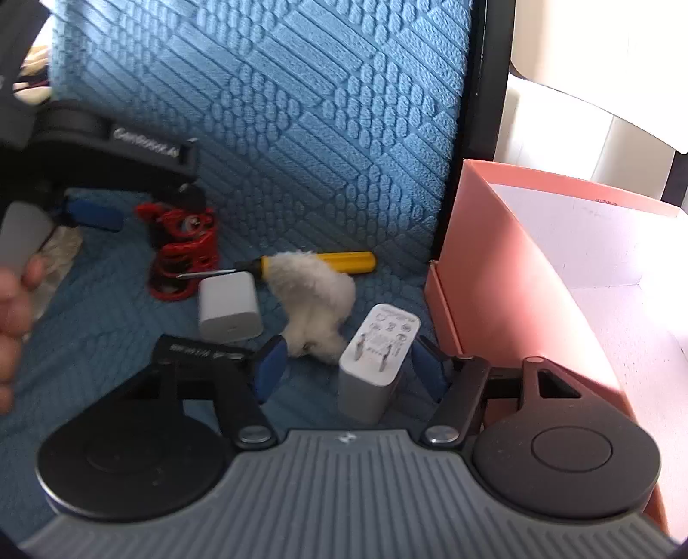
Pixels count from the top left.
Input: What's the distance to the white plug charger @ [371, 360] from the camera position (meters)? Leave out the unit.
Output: 0.146
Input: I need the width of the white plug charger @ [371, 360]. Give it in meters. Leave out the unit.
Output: 0.028
